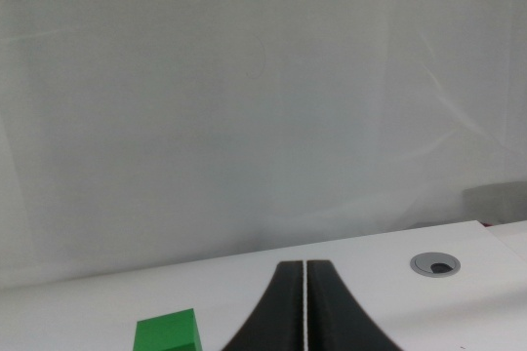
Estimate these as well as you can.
Along the gripper frame's vertical axis, how far is the green cube from where the gripper points? Round it. Don't use digits.
down seventeen centimetres
would 40 centimetres of forward travel leave the gripper short of the green cube
no
Do I correct left or right to get aligned with the green cube?
left
